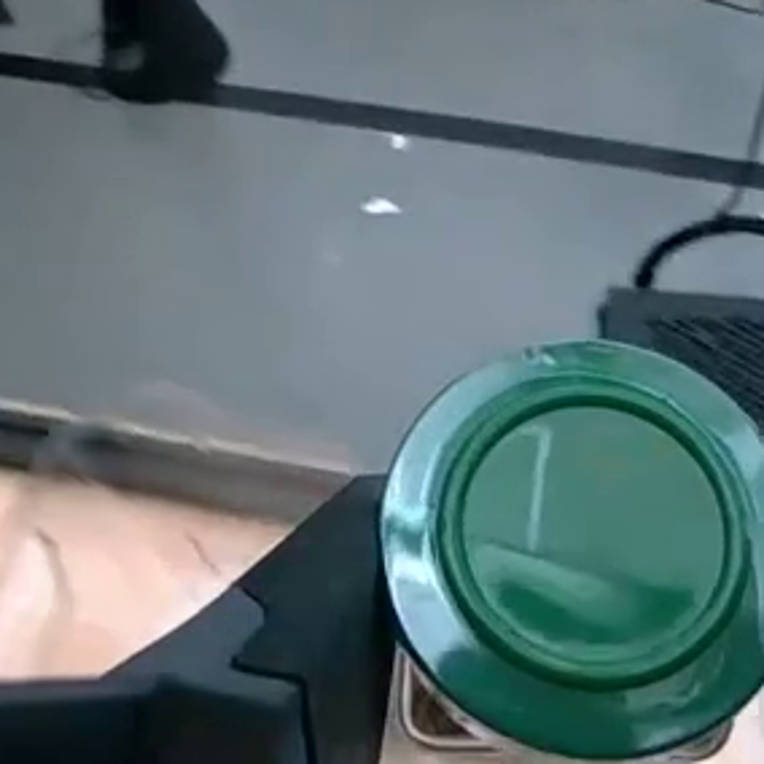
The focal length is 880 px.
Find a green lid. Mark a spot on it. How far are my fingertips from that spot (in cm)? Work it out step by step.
Where the fingertips would meet: pixel (588, 514), depth ≈ 10.9 cm
Green lid: pixel (593, 517), depth ≈ 8.3 cm
Ahead = object depth - fingertip depth = 8.3 - 10.9 = -2.6 cm
Right of the fingertips ≈ -0.2 cm
Down from the fingertips ≈ -0.4 cm
Total distance = √(ahead² + right² + down²) = √((-2.6)² + (-0.2)² + (-0.4)²) = 2.6 cm
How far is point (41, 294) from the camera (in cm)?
147.2
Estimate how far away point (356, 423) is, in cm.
136.7
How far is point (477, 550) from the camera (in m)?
0.082
